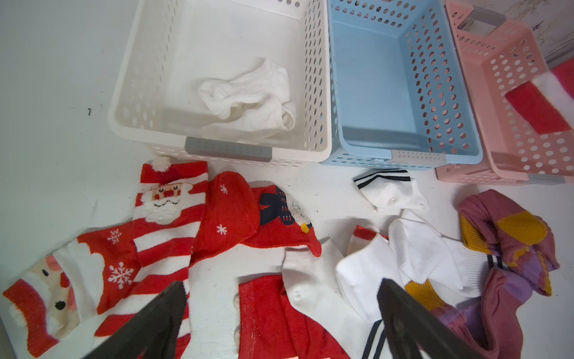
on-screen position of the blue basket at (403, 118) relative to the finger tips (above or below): above
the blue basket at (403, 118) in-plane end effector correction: right: 8.4 in, then up: 0.5 in
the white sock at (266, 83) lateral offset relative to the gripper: left: 0.9 in
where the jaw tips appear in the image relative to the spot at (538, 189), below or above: below
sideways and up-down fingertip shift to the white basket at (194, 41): left: 5.2 in, then up: 4.8 in
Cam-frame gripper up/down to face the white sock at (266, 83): up
